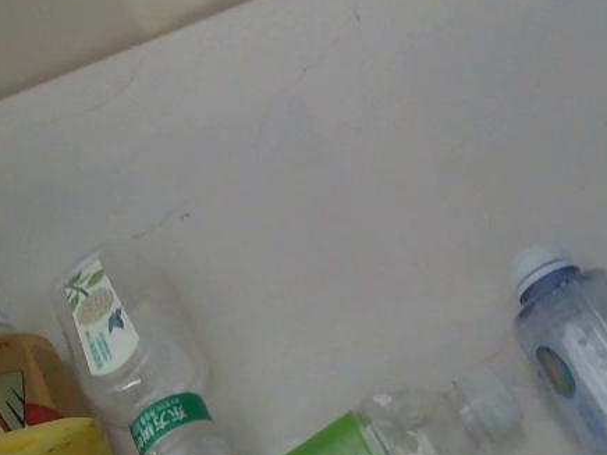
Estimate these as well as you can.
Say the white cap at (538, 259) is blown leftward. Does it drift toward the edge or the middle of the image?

the middle

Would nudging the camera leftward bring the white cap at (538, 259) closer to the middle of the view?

no

